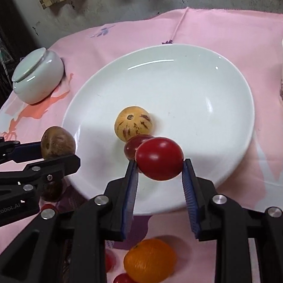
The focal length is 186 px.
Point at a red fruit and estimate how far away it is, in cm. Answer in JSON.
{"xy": [159, 158], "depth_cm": 11.2}
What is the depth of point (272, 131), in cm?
18.8
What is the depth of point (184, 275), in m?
0.13
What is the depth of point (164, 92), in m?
0.27
